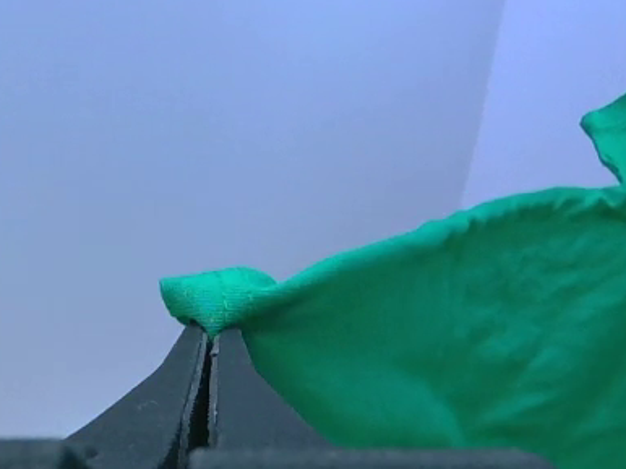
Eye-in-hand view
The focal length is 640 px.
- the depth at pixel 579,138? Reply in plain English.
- The camera is 0.882m from pixel 579,138.
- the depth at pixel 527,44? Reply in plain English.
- The camera is 0.895m from pixel 527,44.
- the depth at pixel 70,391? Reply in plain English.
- The camera is 0.706m from pixel 70,391.
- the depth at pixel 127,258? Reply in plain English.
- The camera is 0.679m from pixel 127,258.
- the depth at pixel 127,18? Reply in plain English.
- The camera is 0.560m from pixel 127,18.
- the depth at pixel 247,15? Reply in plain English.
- The camera is 0.643m from pixel 247,15.
